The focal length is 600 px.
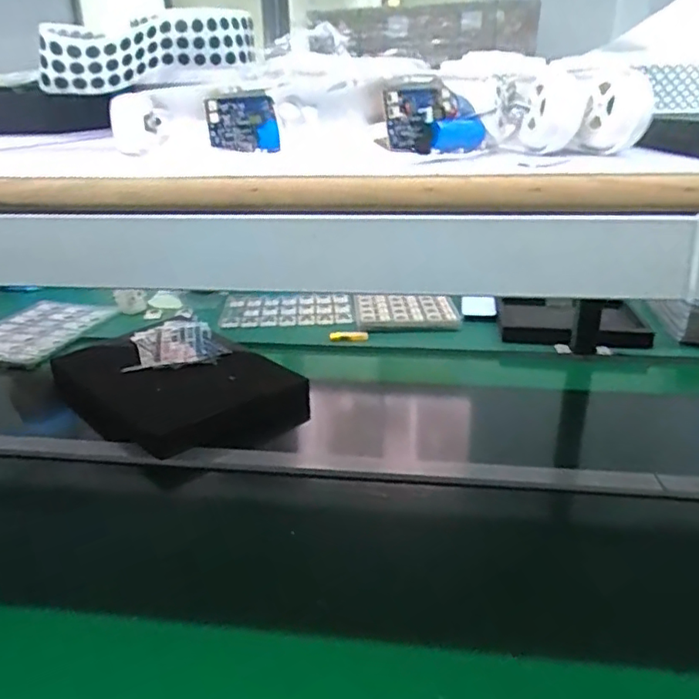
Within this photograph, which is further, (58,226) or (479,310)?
(479,310)

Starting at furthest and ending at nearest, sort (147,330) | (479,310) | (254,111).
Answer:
(479,310) → (147,330) → (254,111)

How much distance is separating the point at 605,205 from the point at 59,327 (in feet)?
4.533

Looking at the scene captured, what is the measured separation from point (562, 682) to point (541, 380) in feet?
2.674

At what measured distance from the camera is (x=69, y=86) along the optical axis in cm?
84.1

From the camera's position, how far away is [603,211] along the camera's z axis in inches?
11.21

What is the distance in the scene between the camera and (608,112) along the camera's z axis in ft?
1.256

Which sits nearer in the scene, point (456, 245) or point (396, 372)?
point (456, 245)

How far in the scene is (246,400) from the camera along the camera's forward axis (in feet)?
3.396

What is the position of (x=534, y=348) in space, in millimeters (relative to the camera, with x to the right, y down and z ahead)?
(401, -3, 1312)

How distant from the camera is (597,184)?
0.907 ft

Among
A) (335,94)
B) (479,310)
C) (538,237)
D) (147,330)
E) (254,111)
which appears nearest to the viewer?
(538,237)

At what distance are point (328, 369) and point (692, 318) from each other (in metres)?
0.792

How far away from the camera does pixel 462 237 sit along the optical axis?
316 mm

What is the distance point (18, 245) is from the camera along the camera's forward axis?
32.9 centimetres

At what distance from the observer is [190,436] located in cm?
93.7

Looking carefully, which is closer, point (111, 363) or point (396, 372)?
point (111, 363)

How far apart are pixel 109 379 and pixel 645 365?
3.562 ft

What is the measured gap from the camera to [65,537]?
42.92 inches

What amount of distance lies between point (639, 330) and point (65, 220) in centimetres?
123.9

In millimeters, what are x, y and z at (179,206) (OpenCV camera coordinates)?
(-88, -74, 309)

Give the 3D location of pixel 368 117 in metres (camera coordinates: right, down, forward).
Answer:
(0.011, -0.137, 0.353)

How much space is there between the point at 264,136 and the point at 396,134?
0.404 feet
